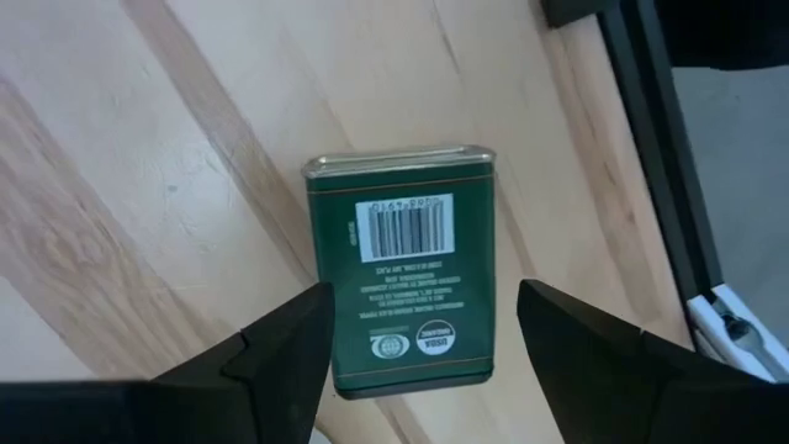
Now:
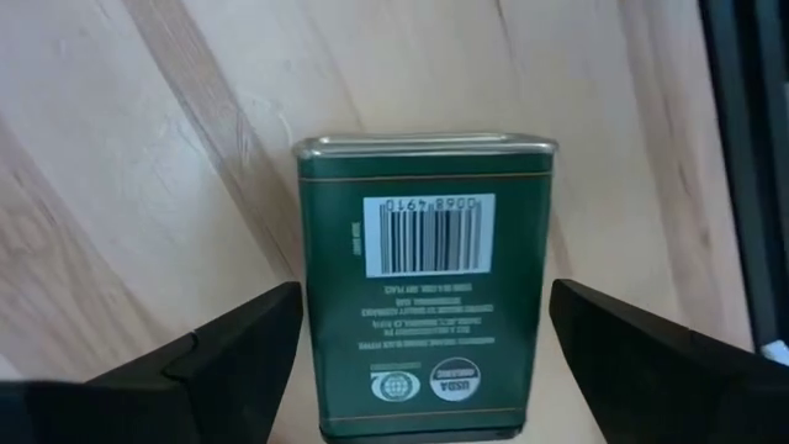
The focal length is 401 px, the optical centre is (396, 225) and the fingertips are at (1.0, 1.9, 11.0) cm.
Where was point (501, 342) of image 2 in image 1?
[468, 305]
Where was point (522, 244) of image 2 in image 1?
[476, 230]
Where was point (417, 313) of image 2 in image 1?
[402, 287]
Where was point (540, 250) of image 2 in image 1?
[491, 233]
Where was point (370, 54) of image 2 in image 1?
[353, 92]
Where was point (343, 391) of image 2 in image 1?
[349, 353]
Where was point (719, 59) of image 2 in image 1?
[624, 80]
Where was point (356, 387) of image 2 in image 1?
[360, 349]
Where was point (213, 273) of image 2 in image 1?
[239, 271]
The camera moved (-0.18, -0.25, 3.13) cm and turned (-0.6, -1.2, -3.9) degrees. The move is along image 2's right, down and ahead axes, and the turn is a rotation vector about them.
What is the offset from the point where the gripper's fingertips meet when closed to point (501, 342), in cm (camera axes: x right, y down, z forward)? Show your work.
Match in image 1: (468, 305)
Lens distortion: small
With the camera's turn undone = (468, 305) rotated by (0.6, 1.2, 3.9) degrees = (471, 306)
Disparity in y = 306 - 342 = -36 px
Pixels from centre = 306 - 225 = 81 px
Depth = (focal length · move down - pixels from centre · move ahead) / disparity = (401 · (-0.25) - 81 · 3.13) / (-36) = (-100.25 - 253.53) / (-36) = -353.78 / (-36) = 9.8 cm
Right of the camera = (x - centre x) · depth / focal length = (501 - 396) · 9.8 / 401 = 2.6 cm
Down from the camera = (y - centre y) · depth / focal length = (342 - 225) · 9.8 / 401 = 2.9 cm
From the fingertips = (right, down, depth) - fingertips = (2.6, 2.9, 9.8) - (1.0, 1.9, 11.0) = (1.6, 1.0, -1.2) cm
Between the fingers? yes
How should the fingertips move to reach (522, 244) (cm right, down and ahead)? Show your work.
Match in image 1: (476, 230)
Lens distortion: small
With the camera's turn undone = (476, 230) rotated by (0.6, 1.2, 3.9) degrees = (484, 232)
Disparity in x = 484 - 522 = -38 px
Pixels from centre = 484 - 396 = 88 px
Depth = (focal length · move right - pixels from centre · move ahead) / disparity = (401 · (-0.18) - 88 · 3.13) / (-38) = (-72.18 - 275.44) / (-38) = -347.62 / (-38) = 9.1 cm
Right of the camera = (x - centre x) · depth / focal length = (522 - 396) · 9.1 / 401 = 2.9 cm
Down from the camera = (y - centre y) · depth / focal length = (244 - 225) · 9.1 / 401 = 0.4 cm
From the fingertips = (right, down, depth) - fingertips = (2.9, 0.4, 9.1) - (1.0, 1.9, 11.0) = (1.9, -1.5, -1.9) cm
Between the fingers? no
